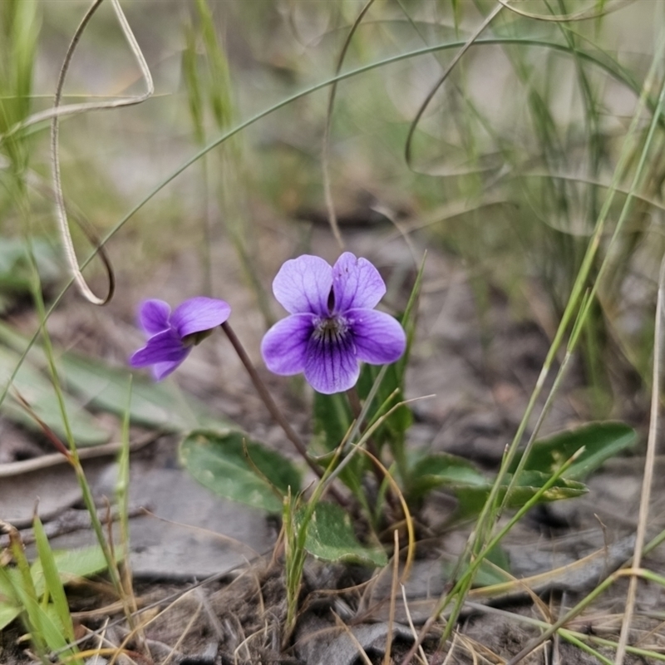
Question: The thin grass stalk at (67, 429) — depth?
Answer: around 0.130 m

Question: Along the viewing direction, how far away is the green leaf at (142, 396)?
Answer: around 0.188 m

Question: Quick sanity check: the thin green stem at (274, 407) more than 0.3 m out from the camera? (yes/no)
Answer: no

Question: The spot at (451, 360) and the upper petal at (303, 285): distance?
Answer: around 0.089 m

